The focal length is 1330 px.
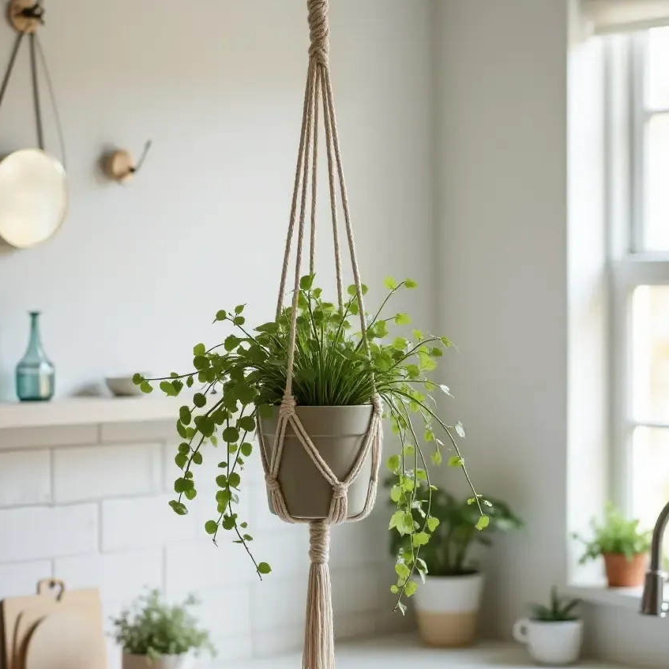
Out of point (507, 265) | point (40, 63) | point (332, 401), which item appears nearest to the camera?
point (332, 401)

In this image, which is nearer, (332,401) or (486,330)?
(332,401)

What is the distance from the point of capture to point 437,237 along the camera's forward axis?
135 inches

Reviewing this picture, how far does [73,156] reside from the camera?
2.76 metres

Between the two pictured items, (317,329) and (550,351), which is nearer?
(317,329)

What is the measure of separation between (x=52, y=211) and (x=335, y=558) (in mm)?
1121

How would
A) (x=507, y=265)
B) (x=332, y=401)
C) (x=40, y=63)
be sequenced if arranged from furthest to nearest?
1. (x=507, y=265)
2. (x=40, y=63)
3. (x=332, y=401)

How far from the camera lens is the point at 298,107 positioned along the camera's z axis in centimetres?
314

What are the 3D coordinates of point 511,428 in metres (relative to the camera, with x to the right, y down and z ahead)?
(0.43, 0.23, 3.24)

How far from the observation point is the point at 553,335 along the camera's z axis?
10.3 ft

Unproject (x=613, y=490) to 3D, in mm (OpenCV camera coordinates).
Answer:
(662, 371, 3170)

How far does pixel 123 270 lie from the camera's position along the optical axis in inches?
112

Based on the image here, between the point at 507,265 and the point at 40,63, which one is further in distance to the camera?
the point at 507,265

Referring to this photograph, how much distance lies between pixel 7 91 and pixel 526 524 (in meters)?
1.56

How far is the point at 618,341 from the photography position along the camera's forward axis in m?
3.15

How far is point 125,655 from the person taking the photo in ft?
8.56

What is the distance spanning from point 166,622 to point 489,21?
5.42ft

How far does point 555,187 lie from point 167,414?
1089 millimetres

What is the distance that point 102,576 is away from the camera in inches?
110

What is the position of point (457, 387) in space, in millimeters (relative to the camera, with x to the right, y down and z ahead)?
(312, 134, 3378)

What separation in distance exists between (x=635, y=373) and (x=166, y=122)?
123cm

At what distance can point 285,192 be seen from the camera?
3.13 metres

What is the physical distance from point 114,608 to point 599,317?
1.30 metres
